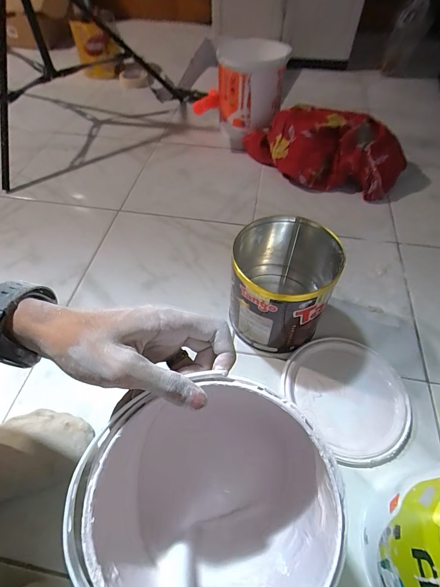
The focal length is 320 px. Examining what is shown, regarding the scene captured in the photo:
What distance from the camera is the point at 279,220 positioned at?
48.3 centimetres

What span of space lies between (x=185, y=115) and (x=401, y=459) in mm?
1027

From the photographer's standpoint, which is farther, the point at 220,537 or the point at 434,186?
the point at 434,186

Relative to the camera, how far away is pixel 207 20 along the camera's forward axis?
1580mm

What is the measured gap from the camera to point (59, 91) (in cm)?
112.6

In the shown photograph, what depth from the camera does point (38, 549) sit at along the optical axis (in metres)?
0.364

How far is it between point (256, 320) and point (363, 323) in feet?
0.709

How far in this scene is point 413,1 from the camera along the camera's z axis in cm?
108.9

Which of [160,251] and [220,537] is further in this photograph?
[160,251]

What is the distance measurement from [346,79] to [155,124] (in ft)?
2.719

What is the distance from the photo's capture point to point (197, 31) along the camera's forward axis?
1569 mm

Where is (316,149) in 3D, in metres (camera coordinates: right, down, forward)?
(0.222, -0.332, 0.738)

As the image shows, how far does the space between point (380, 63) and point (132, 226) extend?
1.241 meters

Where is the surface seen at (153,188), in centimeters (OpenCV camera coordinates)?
(-16.2, -25.7, 78.5)

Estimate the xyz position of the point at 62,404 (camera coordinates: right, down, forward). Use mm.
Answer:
(-240, 169, 490)

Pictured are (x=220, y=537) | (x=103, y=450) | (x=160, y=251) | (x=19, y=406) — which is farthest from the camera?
(x=160, y=251)

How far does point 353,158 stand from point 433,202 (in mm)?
225

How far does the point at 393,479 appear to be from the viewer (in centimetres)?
40.9

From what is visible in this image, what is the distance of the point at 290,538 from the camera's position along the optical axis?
291mm

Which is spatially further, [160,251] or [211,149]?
[211,149]

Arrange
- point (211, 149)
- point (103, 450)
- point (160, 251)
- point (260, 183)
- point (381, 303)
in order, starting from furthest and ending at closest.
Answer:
1. point (211, 149)
2. point (260, 183)
3. point (160, 251)
4. point (381, 303)
5. point (103, 450)

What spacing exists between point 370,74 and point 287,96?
337mm

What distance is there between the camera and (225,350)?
252 millimetres
